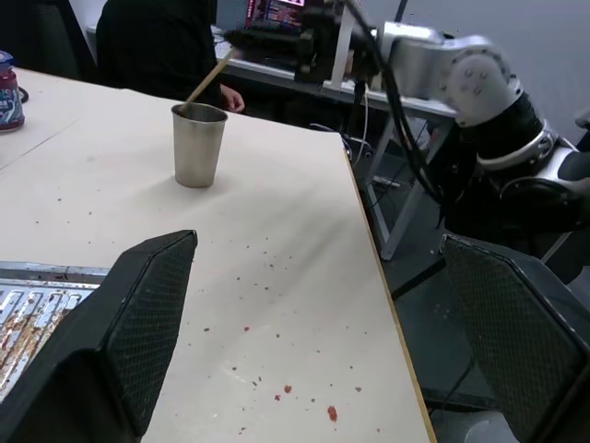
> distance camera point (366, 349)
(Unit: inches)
Roughly 11.5 inches
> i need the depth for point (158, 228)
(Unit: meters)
Roughly 0.358 meters
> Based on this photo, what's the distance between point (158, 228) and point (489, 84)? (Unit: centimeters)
Roughly 32.6 centimeters
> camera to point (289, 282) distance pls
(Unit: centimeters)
Roughly 33.5 centimeters
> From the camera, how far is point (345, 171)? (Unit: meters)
Roughly 0.588 meters
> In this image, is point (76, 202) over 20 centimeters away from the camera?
Yes
